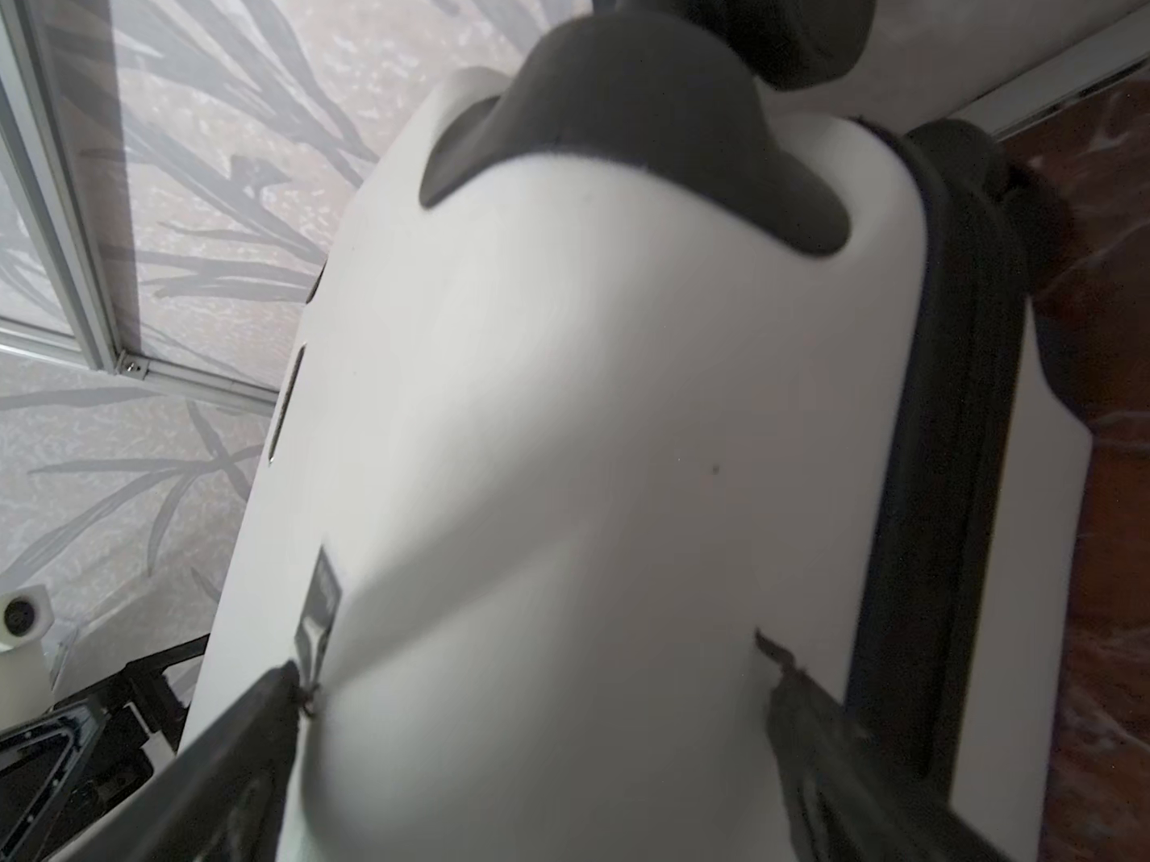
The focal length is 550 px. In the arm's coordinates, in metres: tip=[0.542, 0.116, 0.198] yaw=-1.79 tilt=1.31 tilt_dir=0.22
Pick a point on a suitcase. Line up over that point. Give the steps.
Suitcase: at (757, 292)
Spot straight below the gripper: (518, 694)
Offset right in the image ≈ 0.053 m
Offset up in the image ≈ 0.055 m
Image right, in the arm's axes = (cos(yaw), sin(yaw)) = (cos(-1.79), sin(-1.79)) = (-0.217, -0.976)
Image up, in the arm's axes = (-sin(yaw), cos(yaw)) = (0.976, -0.217)
Move = offset right × image right + offset up × image up = 0.053 × (-0.217, -0.976) + 0.055 × (0.976, -0.217) = (0.042, -0.064) m
New position = tip + move = (0.542, 0.116) + (0.042, -0.064) = (0.584, 0.052) m
Length of the move = √(0.042² + (-0.064)²) = 0.077 m
Already lined up (within 0.02 m)? 0.077 ≥ 0.02, so no
